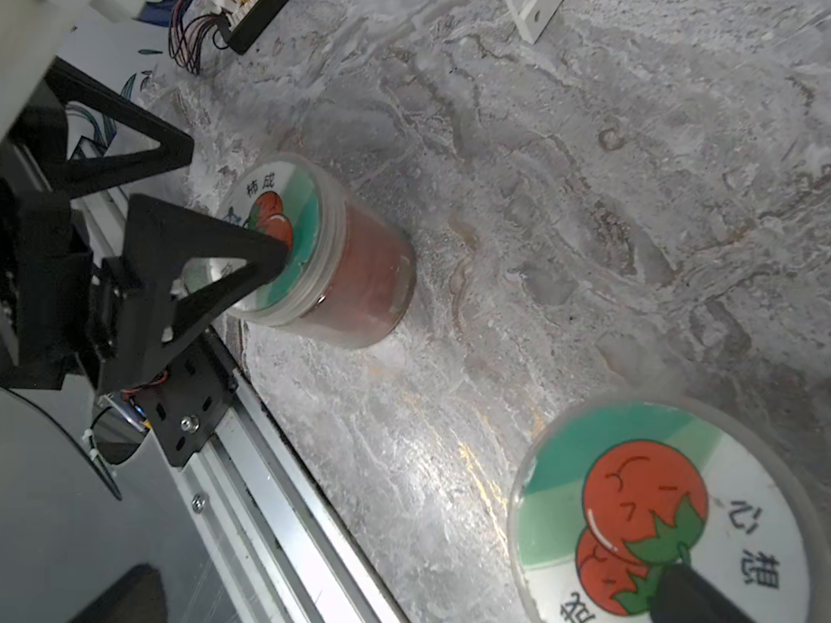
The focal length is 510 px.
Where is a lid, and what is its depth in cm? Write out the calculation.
Location: (642, 488)
Opposite edges: (533, 619), (785, 471)
Span in pixels = √((785 - 533)² + (619 - 471)²) = 292 px
Real span ≈ 8.1 cm
Distance from the camera = focal length · real span / span in pixels = 510 · 8.1 / 292 = 14.1 cm
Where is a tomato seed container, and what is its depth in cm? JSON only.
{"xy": [340, 295], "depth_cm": 26.0}
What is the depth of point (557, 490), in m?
0.160
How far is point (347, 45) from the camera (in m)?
0.385
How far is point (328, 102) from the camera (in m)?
0.380
